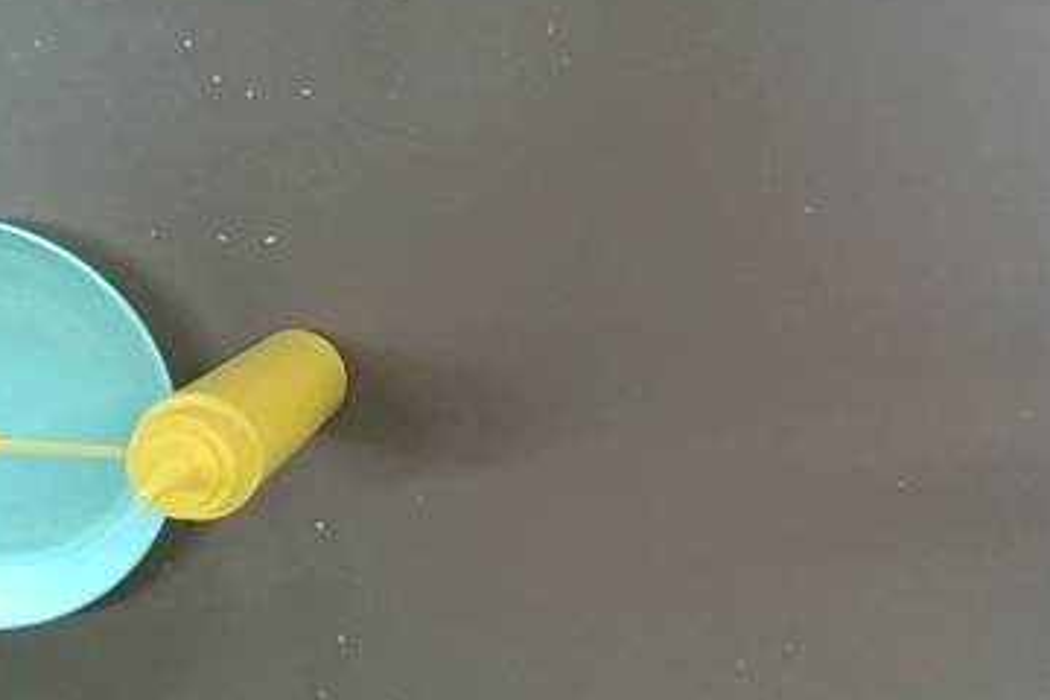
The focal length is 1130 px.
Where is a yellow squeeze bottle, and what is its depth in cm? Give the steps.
Location: (208, 447)
Opposite edges: (196, 383), (279, 466)
Span in the image = sqrt((279 - 196)^2 + (466 - 383)^2) = 117 px
Actual span: about 4.3 cm
Depth = focal length * actual span / span in the image = 1130 * 4.3 / 117 = 41.5 cm
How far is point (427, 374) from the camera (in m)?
0.55
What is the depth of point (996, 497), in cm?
56.4
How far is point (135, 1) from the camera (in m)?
0.51
